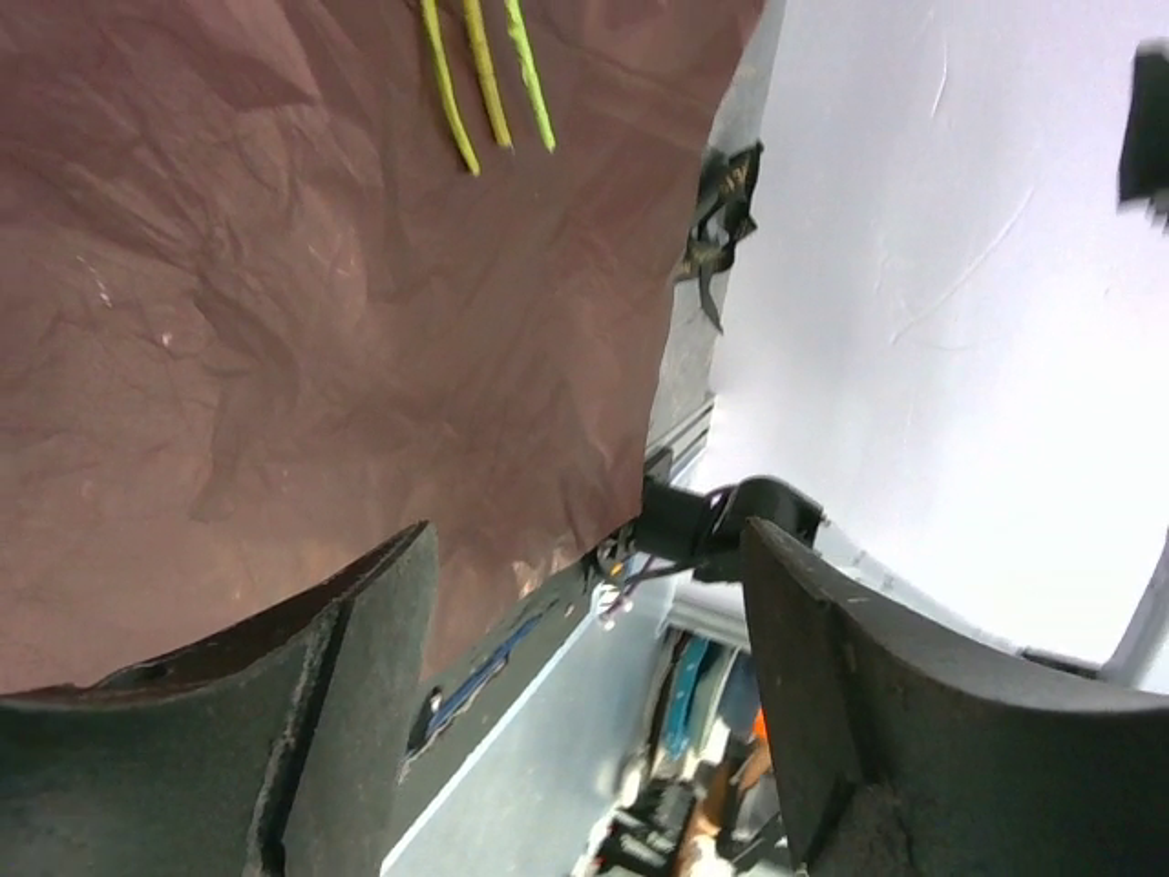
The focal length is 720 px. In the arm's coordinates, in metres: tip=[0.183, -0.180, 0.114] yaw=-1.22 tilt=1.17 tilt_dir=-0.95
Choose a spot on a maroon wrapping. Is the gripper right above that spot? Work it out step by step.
Maroon wrapping: pixel (294, 338)
Where the gripper would land: (208, 417)
Offset right in the image ~ 0.035 m
Offset up in the image ~ 0.005 m
Image right, in the arm's axes = (cos(yaw), sin(yaw)) = (cos(-1.22), sin(-1.22)) = (0.344, -0.939)
Image up, in the arm's axes = (-sin(yaw), cos(yaw)) = (0.939, 0.344)
Move = offset right * image right + offset up * image up = 0.035 * (0.344, -0.939) + 0.005 * (0.939, 0.344) = (0.017, -0.031) m
Target = tip + move = (0.183, -0.180) + (0.017, -0.031) = (0.200, -0.211) m
Distance to move = sqrt(0.017**2 + (-0.031)**2) = 0.035 m
Lined up (within 0.02 m)? 0.035 >= 0.02, so no
